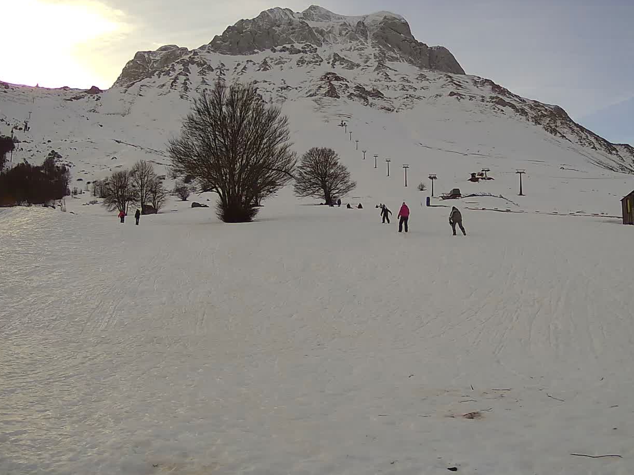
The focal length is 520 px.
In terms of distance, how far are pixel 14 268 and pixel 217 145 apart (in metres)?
18.7

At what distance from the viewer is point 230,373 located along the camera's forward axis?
11789mm

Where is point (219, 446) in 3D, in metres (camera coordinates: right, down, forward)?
(-1.35, 2.99, 7.79)

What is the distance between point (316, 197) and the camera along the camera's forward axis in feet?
218

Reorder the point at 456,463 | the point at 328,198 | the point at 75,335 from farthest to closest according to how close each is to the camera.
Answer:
the point at 328,198 → the point at 75,335 → the point at 456,463

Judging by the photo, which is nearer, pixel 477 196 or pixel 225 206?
pixel 225 206

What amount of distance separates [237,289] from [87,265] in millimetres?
7751

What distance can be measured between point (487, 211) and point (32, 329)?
42616mm

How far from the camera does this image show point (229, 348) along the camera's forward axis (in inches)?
548

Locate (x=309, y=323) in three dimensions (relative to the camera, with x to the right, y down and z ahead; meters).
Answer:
(-0.17, 2.59, 15.96)

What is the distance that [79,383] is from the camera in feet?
36.6

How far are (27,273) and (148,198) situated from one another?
56.6 meters

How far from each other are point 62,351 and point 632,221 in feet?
125

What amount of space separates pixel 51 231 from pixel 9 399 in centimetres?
2278

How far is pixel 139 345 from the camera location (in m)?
14.1

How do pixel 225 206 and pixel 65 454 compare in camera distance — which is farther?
pixel 225 206

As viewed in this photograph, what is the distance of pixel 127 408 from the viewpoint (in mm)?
9637

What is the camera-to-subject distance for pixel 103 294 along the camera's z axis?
19.2m

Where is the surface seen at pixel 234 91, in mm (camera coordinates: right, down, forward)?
(-6092, -11221, 40848)

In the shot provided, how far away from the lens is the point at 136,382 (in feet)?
36.8

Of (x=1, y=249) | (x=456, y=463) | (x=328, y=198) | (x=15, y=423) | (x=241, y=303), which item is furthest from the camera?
(x=328, y=198)

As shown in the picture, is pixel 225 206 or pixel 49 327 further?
pixel 225 206

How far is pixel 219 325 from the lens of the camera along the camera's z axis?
1599cm
